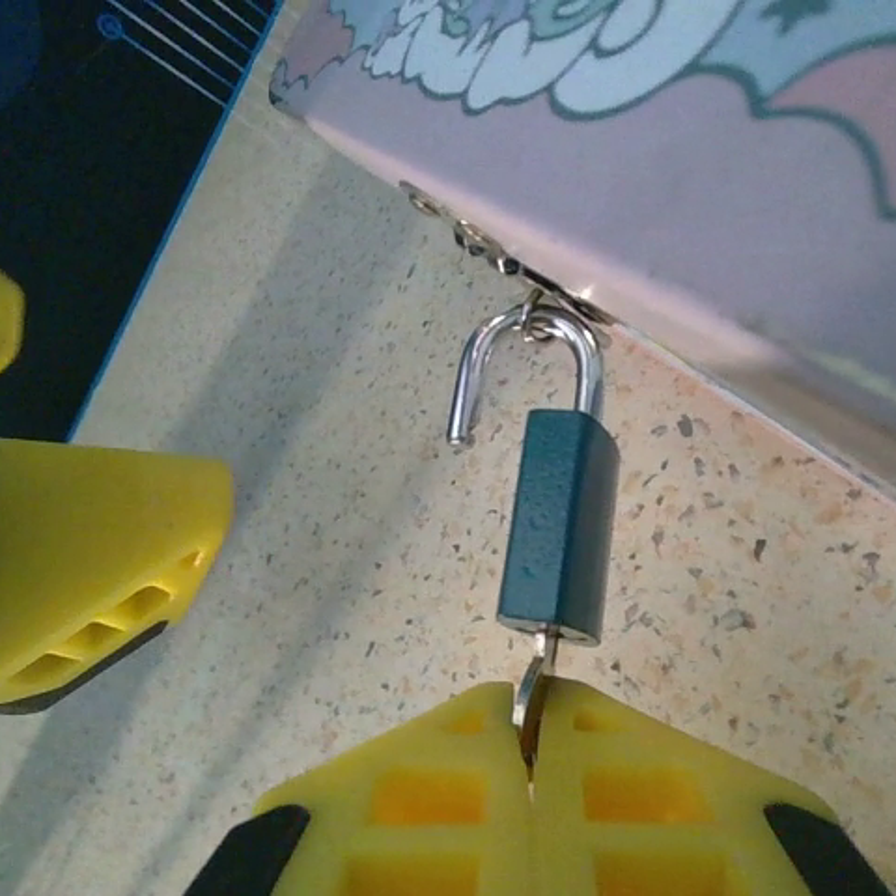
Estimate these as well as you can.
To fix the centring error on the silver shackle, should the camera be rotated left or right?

right

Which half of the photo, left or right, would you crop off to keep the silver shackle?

left

